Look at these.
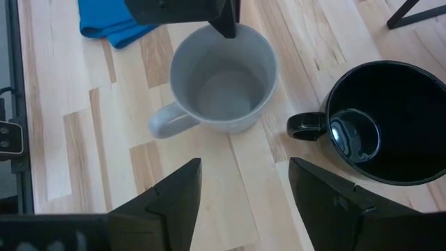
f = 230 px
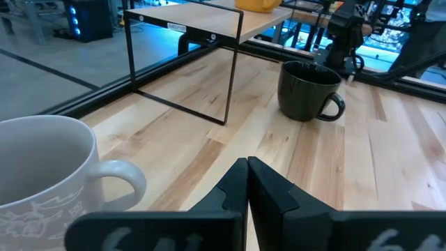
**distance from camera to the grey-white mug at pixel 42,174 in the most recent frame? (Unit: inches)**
8.9 inches

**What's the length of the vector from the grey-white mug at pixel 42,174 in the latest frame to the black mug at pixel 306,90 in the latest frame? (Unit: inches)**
14.8 inches

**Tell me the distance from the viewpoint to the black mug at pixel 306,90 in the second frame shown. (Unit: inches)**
15.1 inches

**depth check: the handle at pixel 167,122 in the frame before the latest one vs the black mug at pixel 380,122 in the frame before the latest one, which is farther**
The black mug

